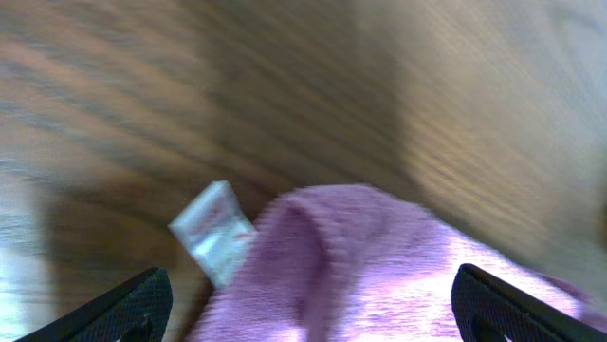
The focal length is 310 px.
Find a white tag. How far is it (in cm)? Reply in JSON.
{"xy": [213, 233], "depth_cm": 11.3}
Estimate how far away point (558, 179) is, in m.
0.254
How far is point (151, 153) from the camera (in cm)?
10.1
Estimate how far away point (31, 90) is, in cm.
8.5
